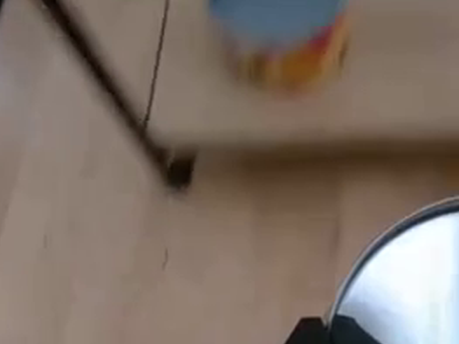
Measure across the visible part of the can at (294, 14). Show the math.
True size ≈ 6.1 cm
Opposite edges: (212, 14), (346, 14)
Size in pixels = 346 − 212 = 134 px
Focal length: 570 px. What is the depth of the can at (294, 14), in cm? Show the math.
Depth = focal length × true size / size in pixels = 570 × 6.1 / 134 = 25.9 cm
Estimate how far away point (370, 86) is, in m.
0.262
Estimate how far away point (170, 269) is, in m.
0.287
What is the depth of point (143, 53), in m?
0.348
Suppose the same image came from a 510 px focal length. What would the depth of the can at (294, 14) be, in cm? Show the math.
Depth = focal length × true size / size in pixels = 510 × 6.1 / 134 = 23.2 cm
